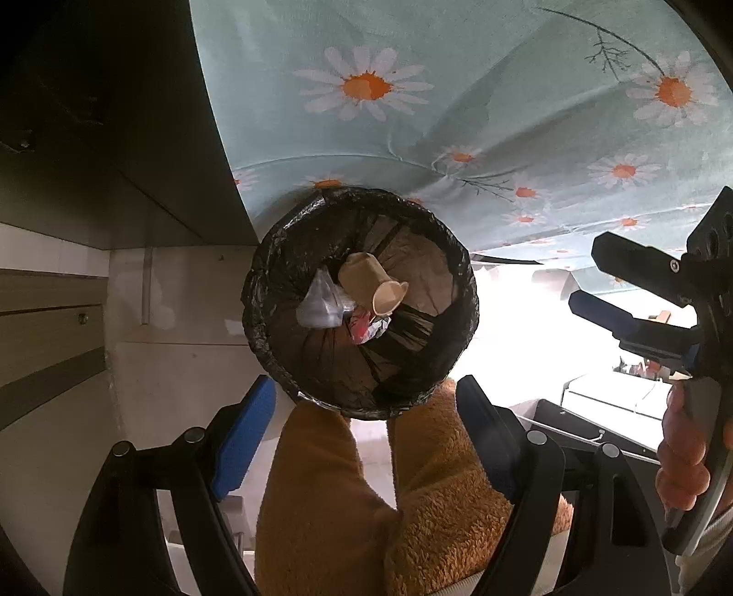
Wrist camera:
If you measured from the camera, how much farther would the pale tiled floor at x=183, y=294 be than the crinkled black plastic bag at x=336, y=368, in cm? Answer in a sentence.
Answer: Measured from the camera, the pale tiled floor at x=183, y=294 sits behind the crinkled black plastic bag at x=336, y=368 by 32.7 cm.
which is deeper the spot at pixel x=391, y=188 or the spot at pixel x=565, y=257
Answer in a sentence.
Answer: Between the spot at pixel x=391, y=188 and the spot at pixel x=565, y=257, the more distant from the lens is the spot at pixel x=565, y=257.
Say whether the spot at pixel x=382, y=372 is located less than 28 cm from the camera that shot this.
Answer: no
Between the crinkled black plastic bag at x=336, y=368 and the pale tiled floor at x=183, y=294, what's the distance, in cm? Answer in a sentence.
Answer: Measured point to point, the crinkled black plastic bag at x=336, y=368 and the pale tiled floor at x=183, y=294 are 58.6 cm apart.
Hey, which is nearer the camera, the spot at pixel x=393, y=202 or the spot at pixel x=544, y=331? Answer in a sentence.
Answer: Of the spot at pixel x=393, y=202 and the spot at pixel x=544, y=331, the camera is closer to the spot at pixel x=393, y=202.
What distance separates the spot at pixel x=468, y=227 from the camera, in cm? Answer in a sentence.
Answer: The camera is separated from the spot at pixel x=468, y=227 by 34.3 cm.
